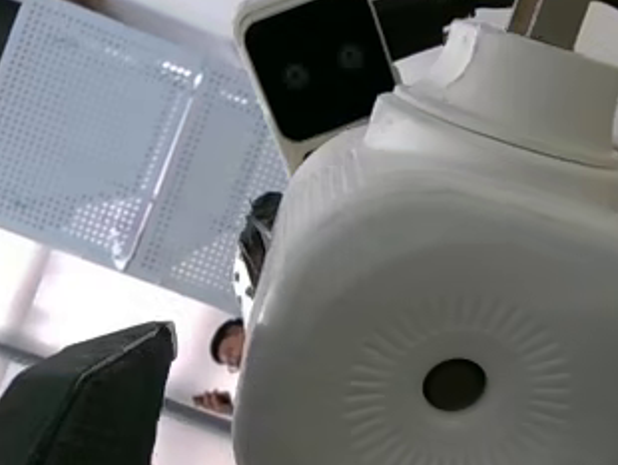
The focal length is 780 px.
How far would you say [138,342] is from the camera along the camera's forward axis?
0.289 feet

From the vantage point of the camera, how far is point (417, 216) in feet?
0.264

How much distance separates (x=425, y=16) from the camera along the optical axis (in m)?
0.247

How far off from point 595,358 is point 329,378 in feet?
0.102

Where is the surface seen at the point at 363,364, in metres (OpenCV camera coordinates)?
(0.007, 0.016, 0.091)

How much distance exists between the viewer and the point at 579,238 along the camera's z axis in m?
0.081

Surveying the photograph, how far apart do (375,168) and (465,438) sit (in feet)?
0.116

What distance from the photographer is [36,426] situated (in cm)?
7.1

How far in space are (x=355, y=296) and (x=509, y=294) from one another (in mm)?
17

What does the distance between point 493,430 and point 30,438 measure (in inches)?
2.09

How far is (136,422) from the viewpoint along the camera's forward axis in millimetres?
86

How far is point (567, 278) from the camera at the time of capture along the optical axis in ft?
0.271

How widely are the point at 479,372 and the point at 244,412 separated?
0.095 ft

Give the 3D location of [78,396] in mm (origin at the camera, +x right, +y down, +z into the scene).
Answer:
(-22, 16, 76)

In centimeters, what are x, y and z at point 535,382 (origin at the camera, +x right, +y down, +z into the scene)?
(2.7, 1.8, 9.0)

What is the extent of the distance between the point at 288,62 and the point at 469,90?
15.5 centimetres

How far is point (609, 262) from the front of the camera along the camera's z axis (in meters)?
0.083

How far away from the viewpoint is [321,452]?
9.6 centimetres
